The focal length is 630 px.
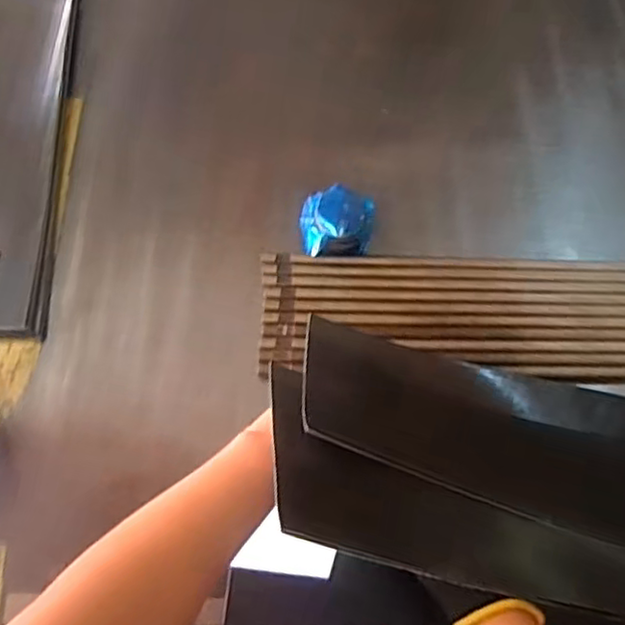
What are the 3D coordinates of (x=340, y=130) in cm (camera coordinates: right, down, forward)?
(3.1, -21.5, 72.5)

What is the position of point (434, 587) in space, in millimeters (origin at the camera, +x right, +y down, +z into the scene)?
(87, 198, 489)

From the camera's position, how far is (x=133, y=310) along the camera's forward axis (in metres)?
0.640

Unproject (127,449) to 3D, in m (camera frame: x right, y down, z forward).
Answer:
(-0.182, 0.130, 0.619)

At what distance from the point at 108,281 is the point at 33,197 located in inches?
5.70

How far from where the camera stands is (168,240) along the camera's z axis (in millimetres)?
671

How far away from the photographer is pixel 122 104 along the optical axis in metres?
0.729

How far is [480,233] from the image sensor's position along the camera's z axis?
68.6 cm

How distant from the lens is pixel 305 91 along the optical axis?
70.8 cm

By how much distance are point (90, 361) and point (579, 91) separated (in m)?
0.655

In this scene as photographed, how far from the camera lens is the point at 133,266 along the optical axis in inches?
25.85

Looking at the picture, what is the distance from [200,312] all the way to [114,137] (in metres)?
0.245

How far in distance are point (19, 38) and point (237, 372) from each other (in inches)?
22.14

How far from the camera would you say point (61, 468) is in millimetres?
621

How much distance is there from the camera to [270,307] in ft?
2.077

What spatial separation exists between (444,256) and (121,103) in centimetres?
41.6

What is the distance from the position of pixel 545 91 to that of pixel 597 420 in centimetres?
41.4

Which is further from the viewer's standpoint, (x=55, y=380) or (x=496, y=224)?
(x=496, y=224)

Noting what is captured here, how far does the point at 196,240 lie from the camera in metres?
0.670
